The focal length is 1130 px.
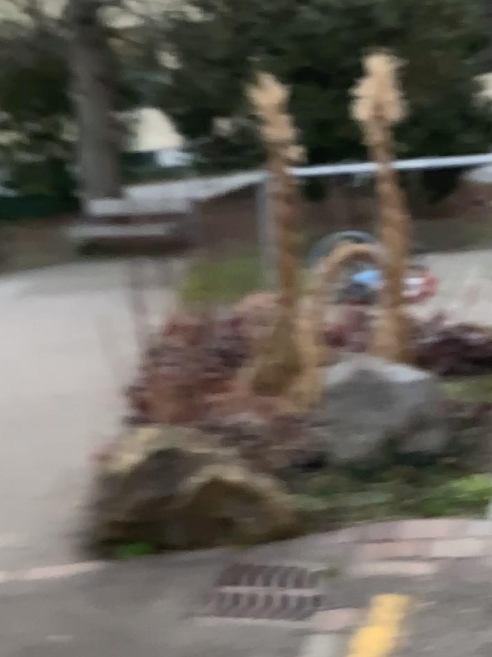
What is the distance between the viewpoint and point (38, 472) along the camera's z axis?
5014mm

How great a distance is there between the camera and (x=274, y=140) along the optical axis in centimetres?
486

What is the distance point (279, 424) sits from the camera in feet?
16.4

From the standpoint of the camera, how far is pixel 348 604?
12.1ft

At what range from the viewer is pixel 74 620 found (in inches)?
148

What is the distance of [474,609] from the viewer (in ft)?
11.5

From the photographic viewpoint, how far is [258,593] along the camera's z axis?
382 centimetres

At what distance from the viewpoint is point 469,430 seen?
4853 millimetres

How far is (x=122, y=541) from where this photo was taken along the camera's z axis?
4.33 meters
